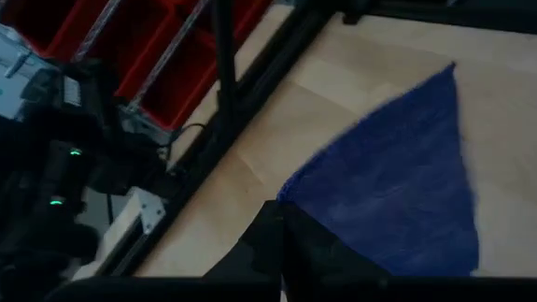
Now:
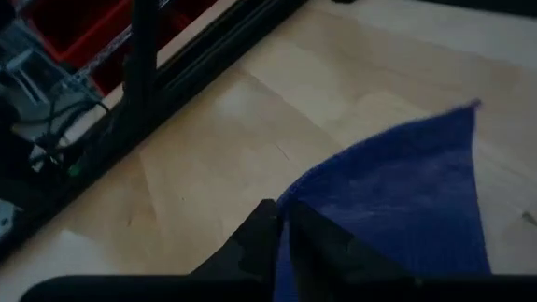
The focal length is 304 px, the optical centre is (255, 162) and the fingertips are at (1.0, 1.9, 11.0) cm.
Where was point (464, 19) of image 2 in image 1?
[431, 29]
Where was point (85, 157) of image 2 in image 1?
[199, 161]
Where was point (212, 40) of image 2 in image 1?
[266, 65]
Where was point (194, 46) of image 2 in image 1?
[254, 69]
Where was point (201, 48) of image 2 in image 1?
[259, 71]
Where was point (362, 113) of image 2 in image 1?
[375, 98]
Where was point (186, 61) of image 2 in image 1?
[252, 82]
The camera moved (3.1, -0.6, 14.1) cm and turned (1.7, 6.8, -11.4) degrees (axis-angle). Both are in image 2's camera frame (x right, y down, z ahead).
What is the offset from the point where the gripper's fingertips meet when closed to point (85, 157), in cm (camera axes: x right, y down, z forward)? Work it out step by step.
In image 1: (199, 161)
Lens distortion: small
Without the rotation = (199, 161) rotated by (-1.7, -6.8, 11.4) degrees = (161, 155)
Parallax in x = 161 - 85 = 76 px
Pixels from centre = 161 - 255 = -94 px
Depth = (focal length · move right - pixels from centre · move ahead) / parallax = (304 · 3.1 - (-94) · 14.1) / 76 = (942.4 - (-1325.4)) / 76 = 2267.8 / 76 = 29.8 cm
Right of the camera ≈ -16.8 cm
Down from the camera ≈ -0.5 cm
Offset = (right, down, depth) - fingertips = (-16.8, -0.5, 29.8) - (1.0, 1.9, 11.0) = (-17.8, -2.4, 18.8) cm
Between the fingers? no
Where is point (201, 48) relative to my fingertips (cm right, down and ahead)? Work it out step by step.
In image 1: (259, 71)
Lens distortion: small
Without the rotation = (259, 71) rotated by (-1.7, -6.8, 11.4) degrees = (240, 80)
Parallax in x = 240 - 201 = 39 px
Pixels from centre = 240 - 255 = -15 px
Depth = (focal length · move right - pixels from centre · move ahead) / parallax = (304 · 3.1 - (-15) · 14.1) / 39 = (942.4 - (-211.5)) / 39 = 1153.9 / 39 = 29.6 cm
Right of the camera ≈ -5.3 cm
Down from the camera ≈ -11.2 cm
Offset = (right, down, depth) - fingertips = (-5.3, -11.2, 29.6) - (1.0, 1.9, 11.0) = (-6.3, -13.1, 18.6) cm
Between the fingers? no
